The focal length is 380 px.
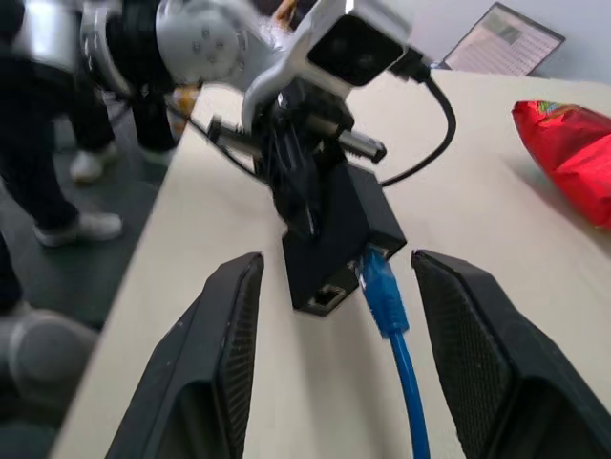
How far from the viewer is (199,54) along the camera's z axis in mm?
254

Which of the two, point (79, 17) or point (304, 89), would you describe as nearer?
point (304, 89)

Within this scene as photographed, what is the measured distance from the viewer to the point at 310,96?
0.200m

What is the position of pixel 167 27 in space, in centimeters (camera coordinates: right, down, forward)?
(-8.9, -13.4, 24.8)

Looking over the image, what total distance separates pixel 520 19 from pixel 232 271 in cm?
114.3

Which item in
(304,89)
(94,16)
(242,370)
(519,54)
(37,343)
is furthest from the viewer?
(519,54)

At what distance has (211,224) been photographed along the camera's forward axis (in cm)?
32.2

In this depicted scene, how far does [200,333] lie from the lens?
0.215 ft

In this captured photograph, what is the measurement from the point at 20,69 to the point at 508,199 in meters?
0.451

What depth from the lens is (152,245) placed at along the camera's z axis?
0.987 ft

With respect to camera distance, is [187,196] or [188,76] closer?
[188,76]

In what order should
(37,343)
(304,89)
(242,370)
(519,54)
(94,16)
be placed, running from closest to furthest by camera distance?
(242,370), (304,89), (94,16), (37,343), (519,54)

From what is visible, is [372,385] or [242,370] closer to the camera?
[242,370]

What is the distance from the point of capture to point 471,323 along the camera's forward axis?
0.069m

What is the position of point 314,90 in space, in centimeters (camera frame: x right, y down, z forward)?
(0.7, -7.7, 20.8)

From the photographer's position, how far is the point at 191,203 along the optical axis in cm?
33.9

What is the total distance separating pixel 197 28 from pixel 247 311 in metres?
0.231

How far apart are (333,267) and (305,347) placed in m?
0.103

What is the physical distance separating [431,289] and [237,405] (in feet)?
0.169

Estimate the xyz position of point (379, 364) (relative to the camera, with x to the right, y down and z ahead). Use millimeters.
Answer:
(50, 87, 242)

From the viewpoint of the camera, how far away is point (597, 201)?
35.7cm

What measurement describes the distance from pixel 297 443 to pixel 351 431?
0.032 m

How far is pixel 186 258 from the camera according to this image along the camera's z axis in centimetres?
29.4
